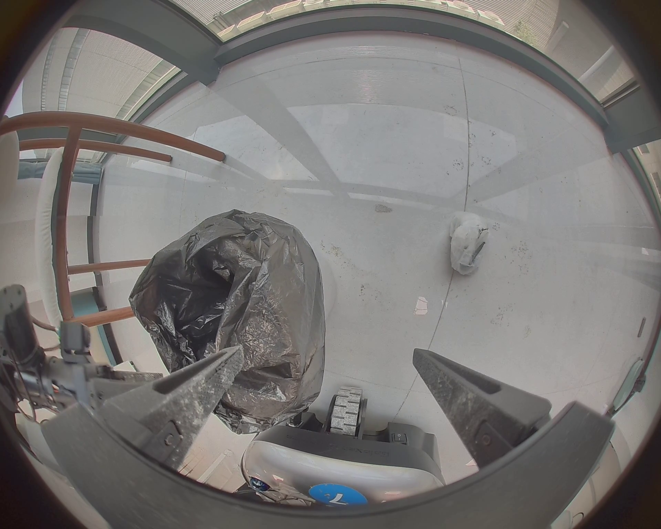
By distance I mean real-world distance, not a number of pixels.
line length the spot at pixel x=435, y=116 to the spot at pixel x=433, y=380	16.4 in
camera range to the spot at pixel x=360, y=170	12.2 in
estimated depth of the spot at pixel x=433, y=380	2.8 in
